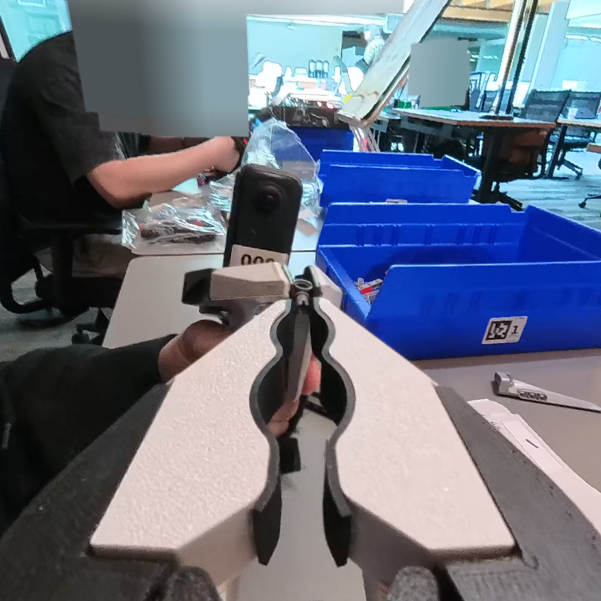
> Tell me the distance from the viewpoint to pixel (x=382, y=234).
Approximately 56.9 centimeters
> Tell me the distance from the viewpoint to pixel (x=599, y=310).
Approximately 42.8 centimeters
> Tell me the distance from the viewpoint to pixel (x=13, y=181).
Approximately 107.5 centimeters
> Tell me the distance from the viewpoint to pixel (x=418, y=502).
Approximately 6.7 centimeters
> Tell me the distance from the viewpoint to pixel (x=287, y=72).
Approximately 518.7 centimeters
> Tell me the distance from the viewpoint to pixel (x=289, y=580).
Approximately 21.9 centimeters
